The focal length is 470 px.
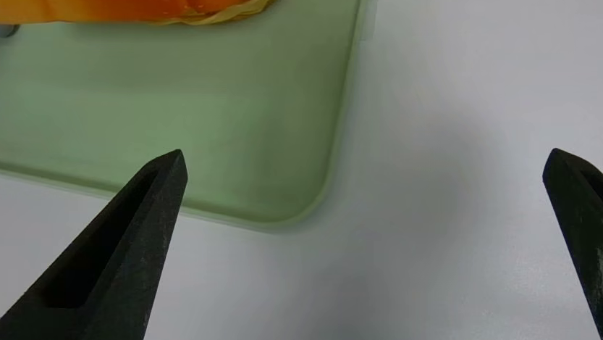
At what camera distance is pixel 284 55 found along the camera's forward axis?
0.27m

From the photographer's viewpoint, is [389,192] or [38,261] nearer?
[389,192]

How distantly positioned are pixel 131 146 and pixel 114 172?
0.062 feet

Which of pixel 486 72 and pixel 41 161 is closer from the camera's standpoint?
pixel 486 72

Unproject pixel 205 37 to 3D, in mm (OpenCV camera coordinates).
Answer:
(-56, -78, 282)

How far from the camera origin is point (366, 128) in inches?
9.72

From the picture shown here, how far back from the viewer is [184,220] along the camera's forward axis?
0.886 feet

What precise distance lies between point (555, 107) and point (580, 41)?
0.04m

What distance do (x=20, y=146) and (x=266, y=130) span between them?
169mm

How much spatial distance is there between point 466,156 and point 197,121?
15.0cm

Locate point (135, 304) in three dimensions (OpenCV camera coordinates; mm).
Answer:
(-31, 25, 89)

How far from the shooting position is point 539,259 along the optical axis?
0.21m

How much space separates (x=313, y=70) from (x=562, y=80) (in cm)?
12.5

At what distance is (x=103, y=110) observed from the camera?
0.967ft

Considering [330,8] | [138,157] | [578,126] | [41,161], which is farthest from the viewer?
[41,161]

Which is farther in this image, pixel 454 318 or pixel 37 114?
pixel 37 114

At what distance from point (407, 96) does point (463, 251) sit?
0.08 meters

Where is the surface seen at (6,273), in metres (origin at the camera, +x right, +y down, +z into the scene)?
(-0.185, 0.065, 0.300)

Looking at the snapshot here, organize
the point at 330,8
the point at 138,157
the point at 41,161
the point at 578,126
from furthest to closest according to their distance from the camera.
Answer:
the point at 41,161, the point at 138,157, the point at 330,8, the point at 578,126

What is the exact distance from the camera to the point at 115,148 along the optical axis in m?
0.29

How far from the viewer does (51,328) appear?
0.223ft

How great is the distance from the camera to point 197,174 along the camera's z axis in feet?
0.89

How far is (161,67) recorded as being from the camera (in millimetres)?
287
